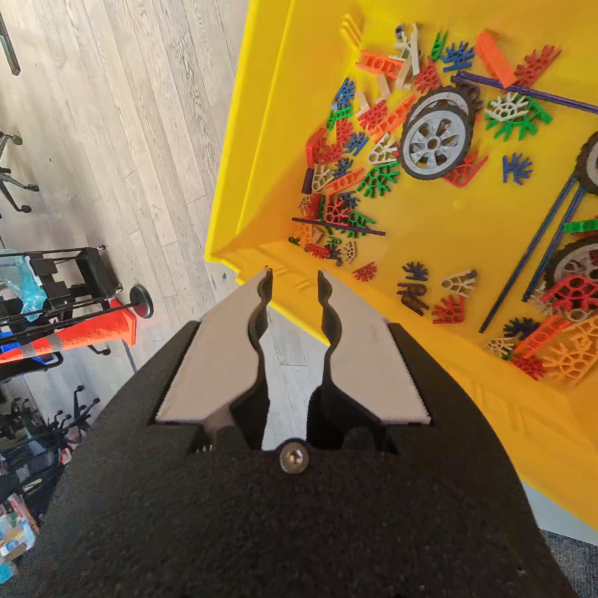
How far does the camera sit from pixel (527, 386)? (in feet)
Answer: 0.6 ft.
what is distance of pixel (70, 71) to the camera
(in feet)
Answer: 4.9 ft.
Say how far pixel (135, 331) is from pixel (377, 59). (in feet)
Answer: 7.3 ft.
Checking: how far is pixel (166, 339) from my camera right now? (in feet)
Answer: 5.8 ft.
